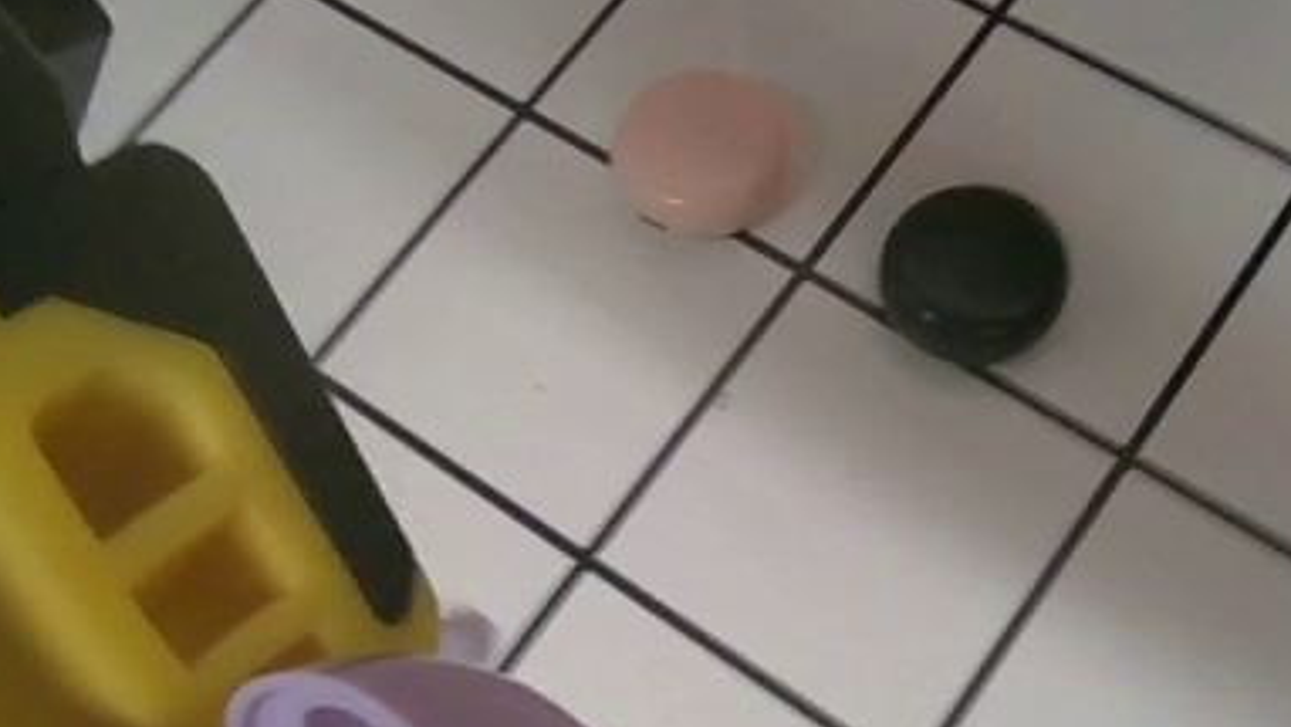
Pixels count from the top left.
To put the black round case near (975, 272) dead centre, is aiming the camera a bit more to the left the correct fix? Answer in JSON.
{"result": "no"}
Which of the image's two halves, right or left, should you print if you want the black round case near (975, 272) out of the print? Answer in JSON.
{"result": "left"}
